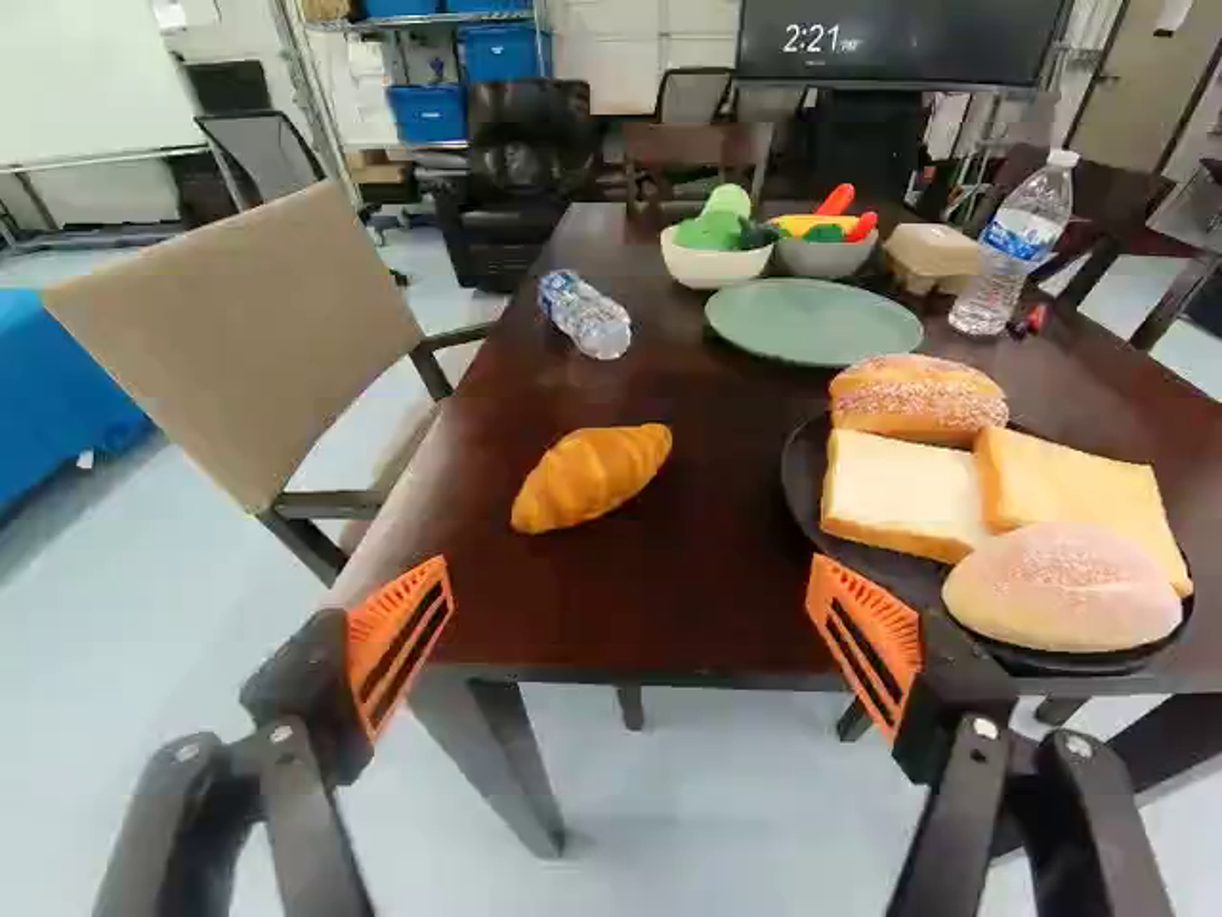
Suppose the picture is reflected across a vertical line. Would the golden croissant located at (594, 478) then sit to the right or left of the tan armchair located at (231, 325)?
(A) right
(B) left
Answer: (B)
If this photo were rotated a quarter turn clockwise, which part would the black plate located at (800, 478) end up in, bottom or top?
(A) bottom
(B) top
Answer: (A)
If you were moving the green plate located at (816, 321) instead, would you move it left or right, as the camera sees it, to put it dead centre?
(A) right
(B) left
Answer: (B)
